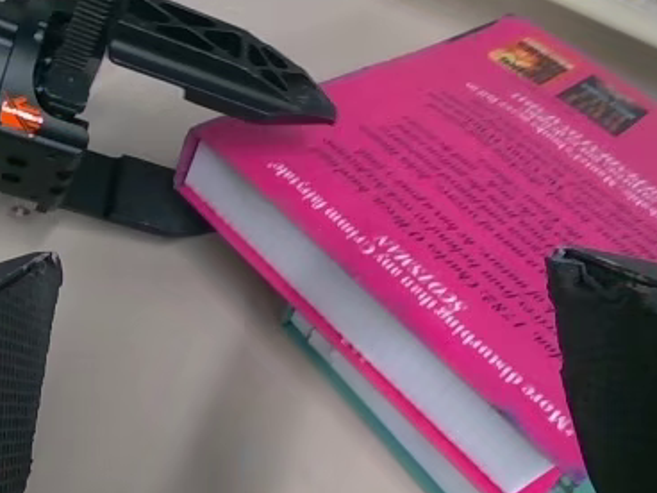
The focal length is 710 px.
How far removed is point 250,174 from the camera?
9.26 inches

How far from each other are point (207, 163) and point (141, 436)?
9.5 centimetres

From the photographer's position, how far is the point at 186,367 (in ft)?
0.81

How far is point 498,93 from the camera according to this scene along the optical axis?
317mm

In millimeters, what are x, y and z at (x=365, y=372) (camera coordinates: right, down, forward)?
(11, 41, 239)

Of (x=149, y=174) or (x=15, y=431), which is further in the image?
(x=149, y=174)

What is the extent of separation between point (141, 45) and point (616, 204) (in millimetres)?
191

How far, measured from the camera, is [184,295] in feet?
0.87

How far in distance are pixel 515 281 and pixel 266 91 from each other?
10.1 centimetres

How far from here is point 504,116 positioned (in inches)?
11.96

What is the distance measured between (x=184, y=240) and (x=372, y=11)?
0.816 feet

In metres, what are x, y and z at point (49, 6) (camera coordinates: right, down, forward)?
(-0.082, -0.071, 0.195)

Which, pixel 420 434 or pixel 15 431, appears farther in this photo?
pixel 420 434

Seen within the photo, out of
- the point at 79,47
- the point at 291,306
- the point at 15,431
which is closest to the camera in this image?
the point at 15,431

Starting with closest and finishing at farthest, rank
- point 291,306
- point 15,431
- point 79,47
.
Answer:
point 15,431
point 79,47
point 291,306

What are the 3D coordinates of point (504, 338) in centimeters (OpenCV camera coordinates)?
(5.2, 2.7, 22.2)

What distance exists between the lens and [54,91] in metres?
0.19

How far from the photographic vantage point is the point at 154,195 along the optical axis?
0.909 ft

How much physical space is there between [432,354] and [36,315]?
0.15m

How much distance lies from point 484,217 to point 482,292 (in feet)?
0.11

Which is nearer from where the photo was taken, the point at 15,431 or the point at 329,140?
the point at 15,431

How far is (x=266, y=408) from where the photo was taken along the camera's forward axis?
0.25 metres

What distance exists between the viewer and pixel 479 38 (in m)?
0.35
